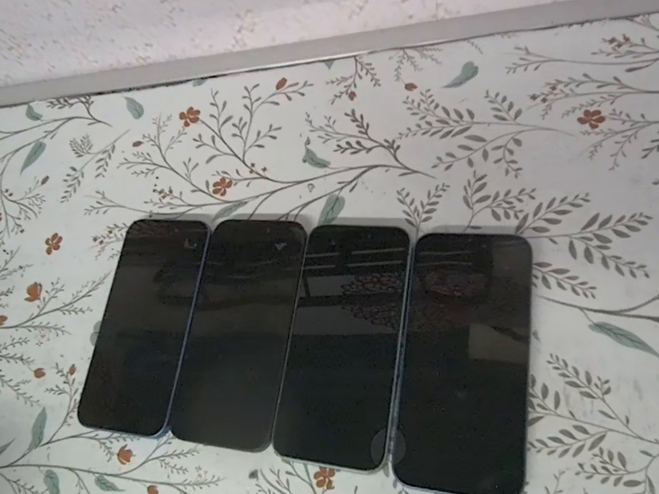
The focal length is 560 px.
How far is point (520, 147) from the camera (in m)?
0.37
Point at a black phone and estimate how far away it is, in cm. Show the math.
Pixel: (466, 344)
Endpoints: (457, 493), (469, 234)
Size in pixels = sqrt((469 - 457)^2 + (493 - 234)^2) = 259 px
Physical size: about 14.4 cm
Depth = focal length * physical size / size in pixels = 560 * 14.4 / 259 = 31.1 cm
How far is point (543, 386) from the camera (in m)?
0.32
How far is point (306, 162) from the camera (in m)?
0.41
